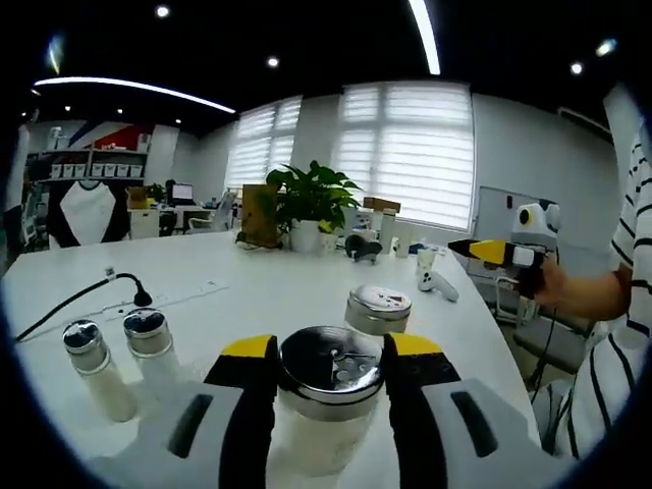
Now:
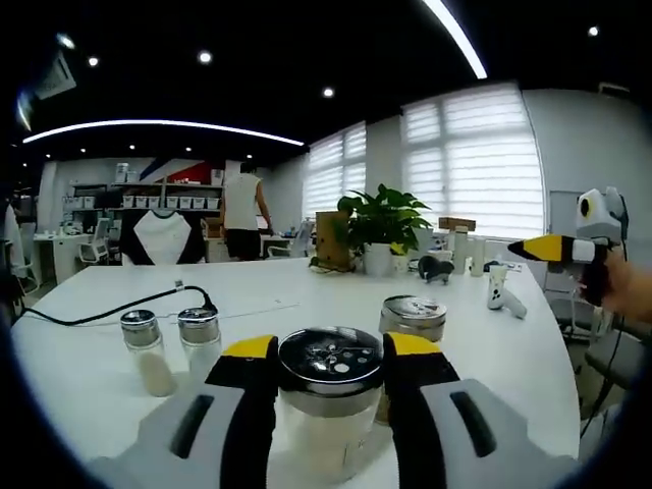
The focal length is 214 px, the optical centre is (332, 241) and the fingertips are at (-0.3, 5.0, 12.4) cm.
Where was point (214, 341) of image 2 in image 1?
[166, 349]
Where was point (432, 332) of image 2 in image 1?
[397, 324]
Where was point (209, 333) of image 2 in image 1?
[160, 341]
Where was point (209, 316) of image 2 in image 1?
[157, 319]
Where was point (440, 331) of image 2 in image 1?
[405, 323]
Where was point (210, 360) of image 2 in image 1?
[166, 369]
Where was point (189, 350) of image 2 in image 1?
[142, 362]
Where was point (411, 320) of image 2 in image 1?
[381, 312]
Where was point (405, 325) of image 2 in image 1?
[375, 317]
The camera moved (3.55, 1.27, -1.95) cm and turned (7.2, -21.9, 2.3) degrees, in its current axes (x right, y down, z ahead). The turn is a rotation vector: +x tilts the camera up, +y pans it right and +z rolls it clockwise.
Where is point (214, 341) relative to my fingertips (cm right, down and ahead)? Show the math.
In image 1: (166, 349)
Lens distortion: too large to triangulate
Depth by eye ≈ 17.3 cm
Right of the camera ≈ -11.8 cm
Down from the camera ≈ 10.0 cm
Offset = (right, down, depth) − fingertips = (-11.8, 10.0, 17.3) − (-0.3, 5.0, 12.4) = (-11.5, 5.0, 4.9) cm
Between the fingers? no
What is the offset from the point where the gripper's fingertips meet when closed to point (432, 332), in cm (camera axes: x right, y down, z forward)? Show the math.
In image 1: (397, 324)
Lens distortion: noticeable, but triangulation still works here
Without the rotation = (397, 324) rotated by (-7.2, 21.9, -2.3) degrees = (519, 377)
Disparity in x = 519 − 432 = 87 px
Pixels from centre = 519 − 332 = 187 px
Depth = (focal length × move right − pixels from centre × move ahead) / disparity = (214 × 3.55 − 187 × (-1.95)) / 87 = (759.7 − (-364.65)) / 87 = 1124.35 / 87 = 12.9 cm
Right of the camera ≈ 7.0 cm
Down from the camera ≈ 6.4 cm
Offset = (right, down, depth) − fingertips = (7.0, 6.4, 12.9) − (-0.3, 5.0, 12.4) = (7.3, 1.4, 0.5) cm
Between the fingers? no
